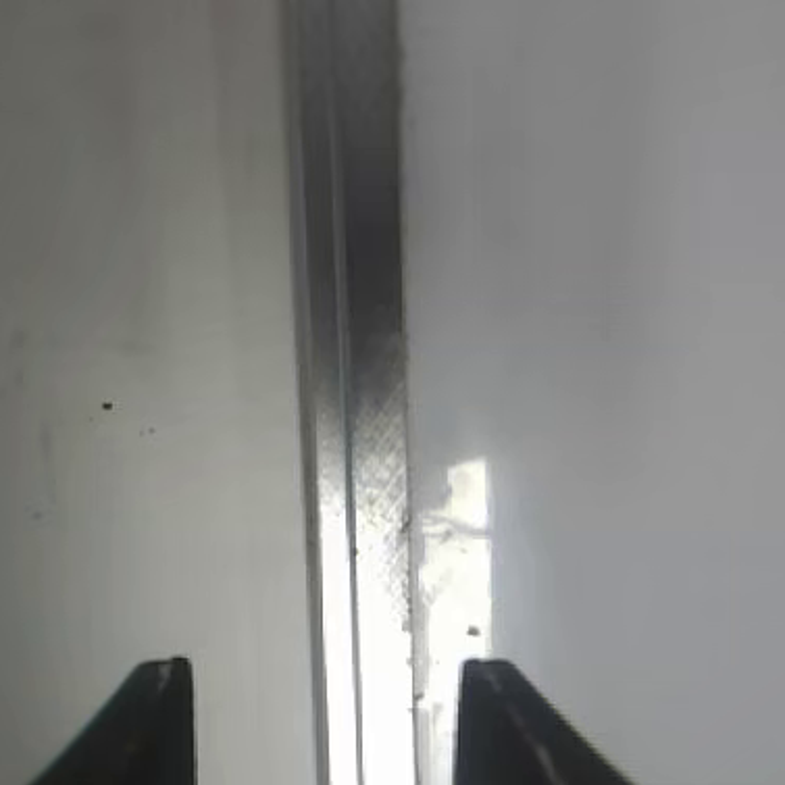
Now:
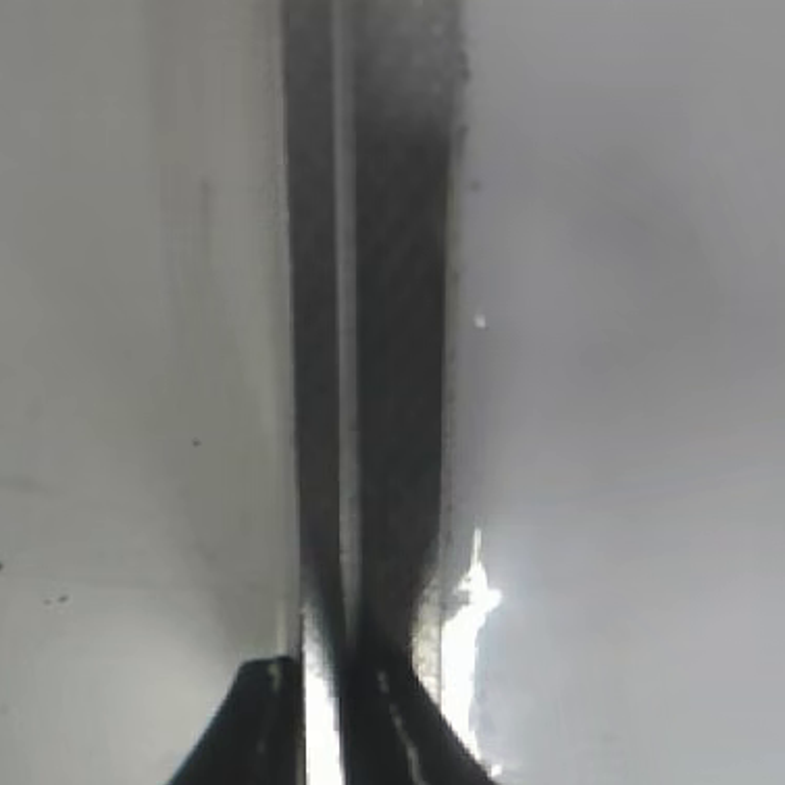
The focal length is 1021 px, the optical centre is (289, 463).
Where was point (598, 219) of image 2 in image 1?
[486, 159]
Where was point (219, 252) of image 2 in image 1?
[261, 185]
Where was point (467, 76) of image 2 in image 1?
[403, 75]
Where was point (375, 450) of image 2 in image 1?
[358, 311]
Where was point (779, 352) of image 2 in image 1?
[603, 241]
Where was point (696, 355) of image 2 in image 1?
[552, 243]
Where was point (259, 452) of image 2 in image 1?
[285, 316]
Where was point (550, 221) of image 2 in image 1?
[457, 160]
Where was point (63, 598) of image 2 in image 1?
[157, 424]
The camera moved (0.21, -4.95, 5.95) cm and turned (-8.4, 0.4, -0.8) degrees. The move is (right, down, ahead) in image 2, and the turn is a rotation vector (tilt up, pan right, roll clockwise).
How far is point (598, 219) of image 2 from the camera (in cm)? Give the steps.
Same point in image 1: (486, 159)
Lens distortion: small
Corrected for the turn = (486, 159) rotated by (8.4, -0.4, 0.8) degrees = (495, -9)
Shift in y = -9 - 219 = -228 px
Pixels from centre = -9 - 463 = -472 px
Depth = (focal length * move down - pixels from centre * move ahead) / shift = (1021 * (-4.95) - (-472) * 5.95) / (-228) = (-5053.95 - (-2808.4)) / (-228) = -2245.55 / (-228) = 9.8 cm
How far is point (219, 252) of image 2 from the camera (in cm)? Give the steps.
Same point in image 1: (261, 185)
Lens distortion: small
Corrected for the turn = (261, 185) rotated by (8.4, -0.4, 0.8) degrees = (257, 16)
Shift in y = 16 - 252 = -236 px
Pixels from centre = 16 - 463 = -447 px
Depth = (focal length * move down - pixels from centre * move ahead) / shift = (1021 * (-4.95) - (-447) * 5.95) / (-236) = (-5053.95 - (-2659.65)) / (-236) = -2394.3 / (-236) = 10.1 cm
